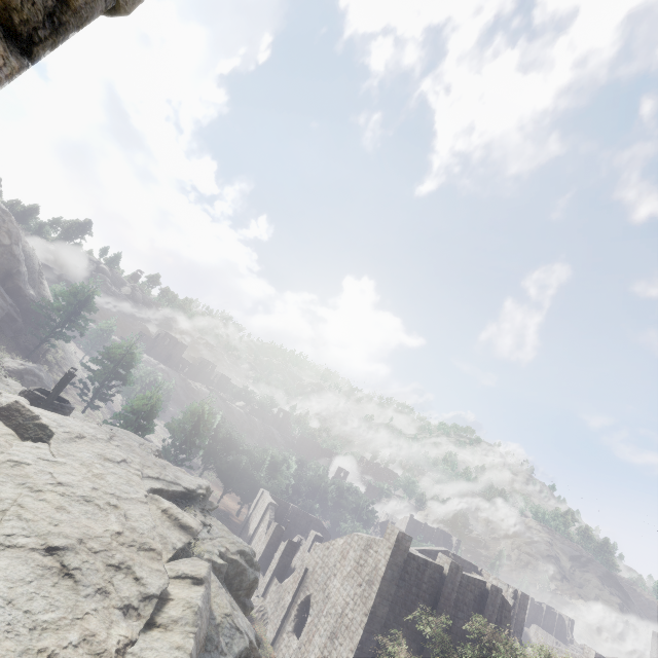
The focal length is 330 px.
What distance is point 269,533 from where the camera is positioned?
37.7 m

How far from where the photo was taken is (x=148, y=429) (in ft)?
94.6

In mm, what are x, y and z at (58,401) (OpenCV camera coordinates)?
(-12139, 3248, 14742)

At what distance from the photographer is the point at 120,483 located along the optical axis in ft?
26.9

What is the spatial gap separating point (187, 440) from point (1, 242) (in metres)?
33.4

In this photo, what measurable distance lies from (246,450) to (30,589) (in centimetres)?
5782

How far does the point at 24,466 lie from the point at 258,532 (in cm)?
4068

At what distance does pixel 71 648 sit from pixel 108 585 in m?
1.33

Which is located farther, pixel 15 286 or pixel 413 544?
pixel 413 544

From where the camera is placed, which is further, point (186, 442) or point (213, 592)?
point (186, 442)

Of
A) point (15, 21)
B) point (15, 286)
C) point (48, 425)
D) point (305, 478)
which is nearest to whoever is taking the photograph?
point (15, 21)

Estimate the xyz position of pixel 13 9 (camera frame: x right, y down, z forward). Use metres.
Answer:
(-1.52, -1.54, 1.59)

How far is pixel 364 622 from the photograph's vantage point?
20.6 m

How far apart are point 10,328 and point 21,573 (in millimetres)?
52763

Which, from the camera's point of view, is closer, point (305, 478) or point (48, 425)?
point (48, 425)

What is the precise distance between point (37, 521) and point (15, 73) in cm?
690

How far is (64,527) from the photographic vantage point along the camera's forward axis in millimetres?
5754

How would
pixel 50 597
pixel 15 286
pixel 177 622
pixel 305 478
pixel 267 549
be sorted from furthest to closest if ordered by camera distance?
pixel 305 478, pixel 15 286, pixel 267 549, pixel 177 622, pixel 50 597

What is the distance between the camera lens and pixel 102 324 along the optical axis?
75562 millimetres

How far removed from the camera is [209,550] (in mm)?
10219

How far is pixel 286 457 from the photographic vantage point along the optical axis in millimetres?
59719

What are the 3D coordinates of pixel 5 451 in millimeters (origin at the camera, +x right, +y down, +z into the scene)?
(-7356, 2795, 7484)

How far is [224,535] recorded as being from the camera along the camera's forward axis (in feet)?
39.8
